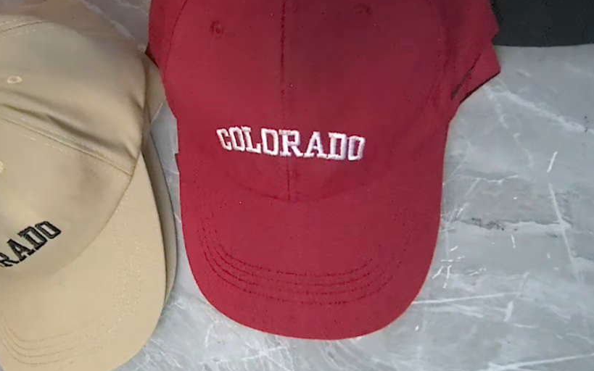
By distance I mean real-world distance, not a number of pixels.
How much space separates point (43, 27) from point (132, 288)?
174 millimetres

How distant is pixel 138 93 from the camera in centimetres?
32.0

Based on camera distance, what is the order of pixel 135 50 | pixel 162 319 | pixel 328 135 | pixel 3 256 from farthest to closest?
pixel 162 319 > pixel 135 50 > pixel 3 256 > pixel 328 135

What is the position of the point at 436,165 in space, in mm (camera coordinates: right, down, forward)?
(78, -12, 315)

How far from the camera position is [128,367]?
0.349 m

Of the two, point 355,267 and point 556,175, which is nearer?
point 355,267

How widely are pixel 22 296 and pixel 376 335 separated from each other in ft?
0.824

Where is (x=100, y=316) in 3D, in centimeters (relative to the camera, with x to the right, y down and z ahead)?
(-14.0, 8.7, 32.8)

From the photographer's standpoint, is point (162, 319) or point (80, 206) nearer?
point (80, 206)

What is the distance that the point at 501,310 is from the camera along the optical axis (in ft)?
1.039

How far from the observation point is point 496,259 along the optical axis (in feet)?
1.049

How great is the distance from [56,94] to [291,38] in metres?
0.156

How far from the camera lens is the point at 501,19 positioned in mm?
314

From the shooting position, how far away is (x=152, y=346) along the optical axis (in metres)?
0.348

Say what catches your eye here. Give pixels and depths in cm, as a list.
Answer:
- red cap (307, 96): 24.2 cm

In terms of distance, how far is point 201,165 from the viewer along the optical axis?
12.59 inches

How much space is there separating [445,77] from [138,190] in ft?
0.674

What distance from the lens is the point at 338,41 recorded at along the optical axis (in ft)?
0.769
